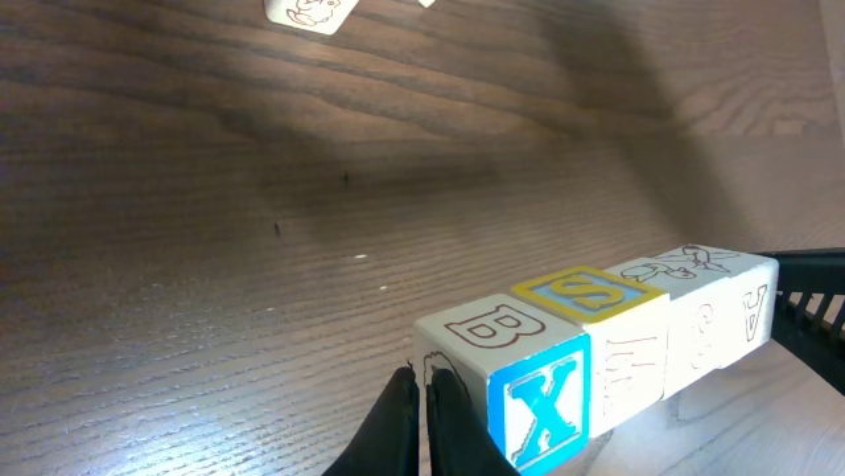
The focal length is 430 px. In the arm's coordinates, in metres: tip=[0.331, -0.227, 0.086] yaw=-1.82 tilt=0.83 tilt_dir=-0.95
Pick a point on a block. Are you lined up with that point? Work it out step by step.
Block: pixel (515, 352)
Where the gripper would land if lowered straight down: (288, 350)
Error right in the image ≈ 0.012 m
Error up in the image ≈ 0.009 m
Image right, in the arm's axes = (cos(yaw), sin(yaw)) = (cos(-1.82), sin(-1.82)) = (-0.247, -0.969)
Image up, in the arm's axes = (-sin(yaw), cos(yaw)) = (0.969, -0.247)
Move = error right × image right + error up × image up = 0.012 × (-0.247, -0.969) + 0.009 × (0.969, -0.247) = (0.006, -0.014) m
Target = tip + move = (0.331, -0.227) + (0.006, -0.014) = (0.337, -0.241) m
Distance to move = √(0.006² + (-0.014)²) = 0.015 m
Lined up (within 0.02 m)? 0.015 < 0.02, so yes
